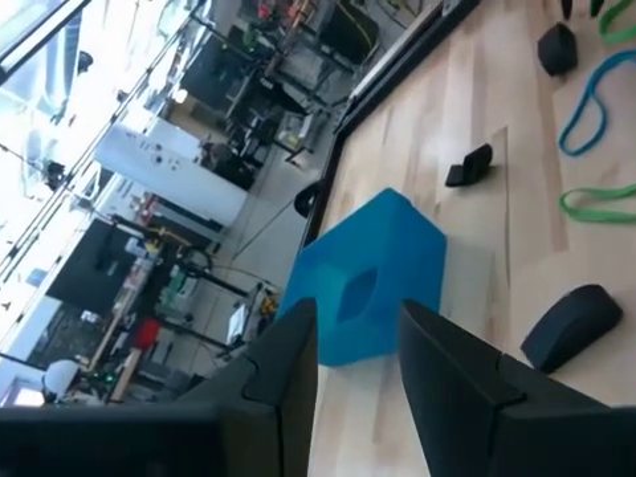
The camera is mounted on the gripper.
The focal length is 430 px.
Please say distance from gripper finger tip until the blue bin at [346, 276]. 39.6 centimeters
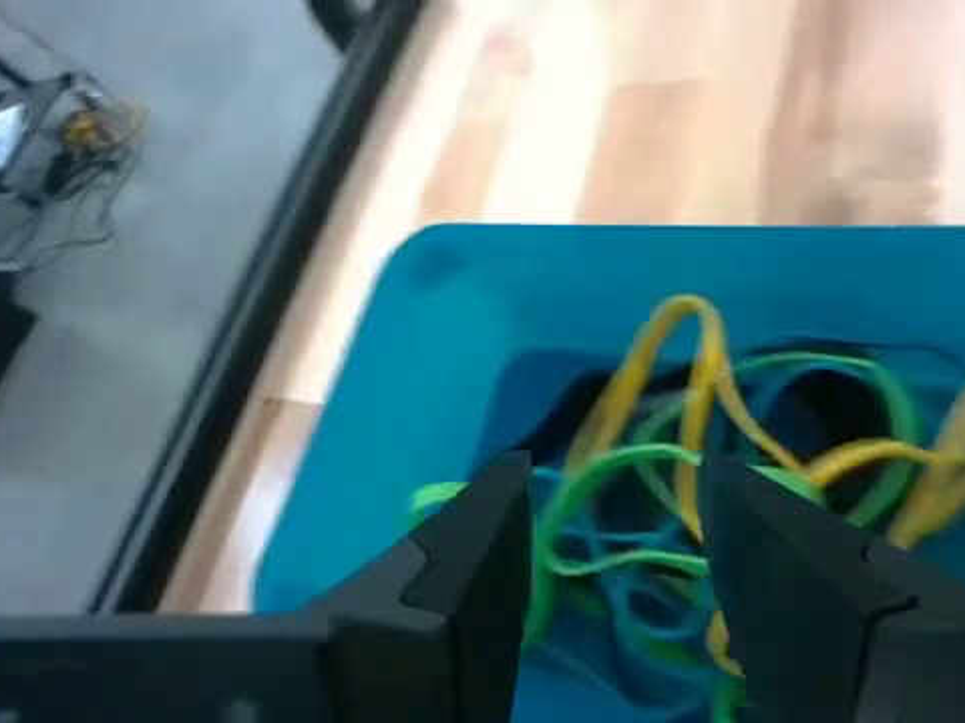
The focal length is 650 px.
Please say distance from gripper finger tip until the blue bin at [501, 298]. 12.3 centimeters
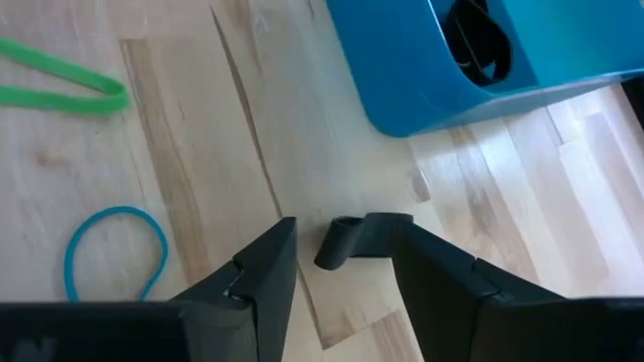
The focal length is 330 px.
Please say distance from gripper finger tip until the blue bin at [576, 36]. 23.9 centimeters
